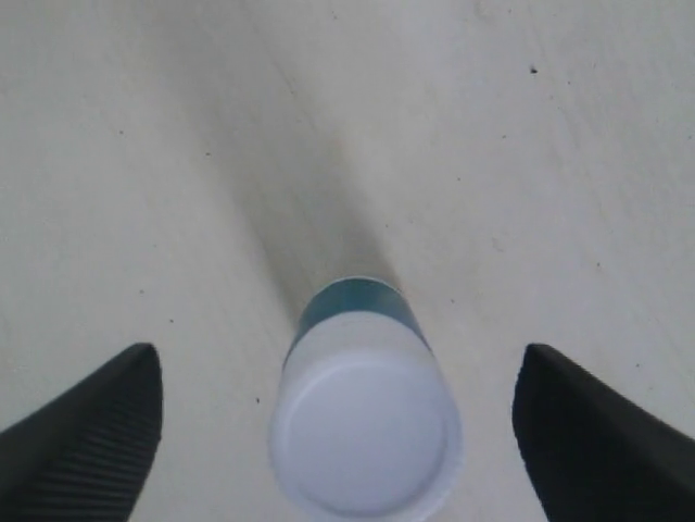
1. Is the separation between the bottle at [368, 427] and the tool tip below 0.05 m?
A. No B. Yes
B. Yes
